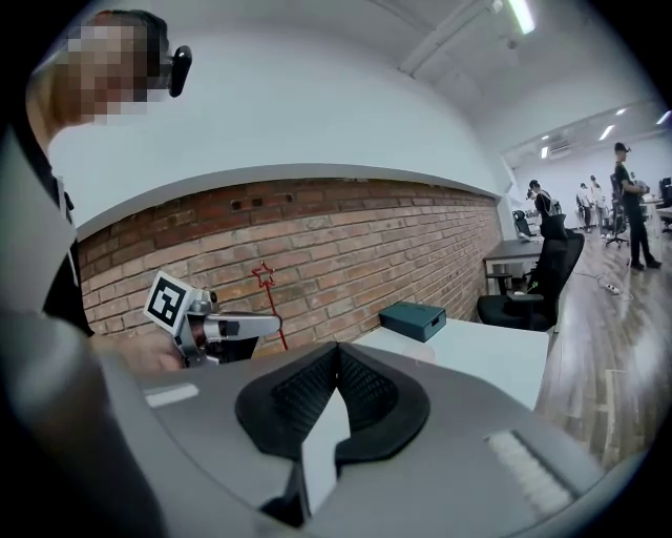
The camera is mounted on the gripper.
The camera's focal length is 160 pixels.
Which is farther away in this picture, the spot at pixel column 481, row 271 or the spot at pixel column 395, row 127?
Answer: The spot at pixel column 481, row 271
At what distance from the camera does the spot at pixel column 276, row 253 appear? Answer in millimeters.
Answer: 538mm
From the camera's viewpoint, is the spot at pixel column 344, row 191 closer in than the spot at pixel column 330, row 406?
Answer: No
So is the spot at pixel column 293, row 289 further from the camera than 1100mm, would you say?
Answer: No
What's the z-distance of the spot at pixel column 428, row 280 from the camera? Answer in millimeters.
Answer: 861mm
